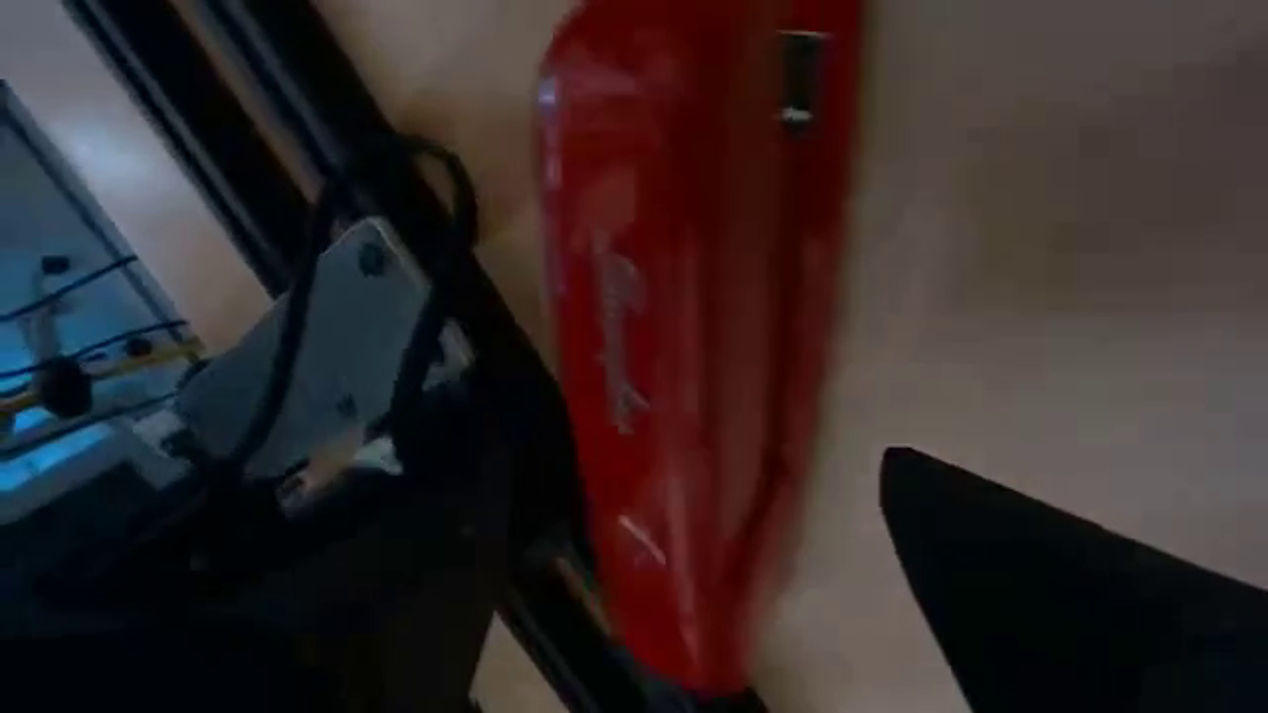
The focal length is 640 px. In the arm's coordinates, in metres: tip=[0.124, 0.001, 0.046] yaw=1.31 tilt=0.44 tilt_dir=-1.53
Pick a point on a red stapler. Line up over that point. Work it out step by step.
Red stapler: pixel (684, 337)
Where the gripper would land: (783, 334)
Offset right in the image ≈ -0.006 m
Offset up in the image ≈ 0.020 m
Image right, in the arm's axes = (cos(yaw), sin(yaw)) = (cos(1.31), sin(1.31)) = (0.258, 0.966)
Image up, in the arm's axes = (-sin(yaw), cos(yaw)) = (-0.966, 0.258)
Move = offset right × image right + offset up × image up = -0.006 × (0.258, 0.966) + 0.020 × (-0.966, 0.258) = (-0.021, -0.001) m
Target = tip + move = (0.124, 0.001) + (-0.021, -0.001) = (0.103, 0.000) m
Length of the move = √((-0.021)² + (-0.001)²) = 0.021 m
Lined up before moving (within 0.02 m)? 0.021 ≥ 0.02, so no
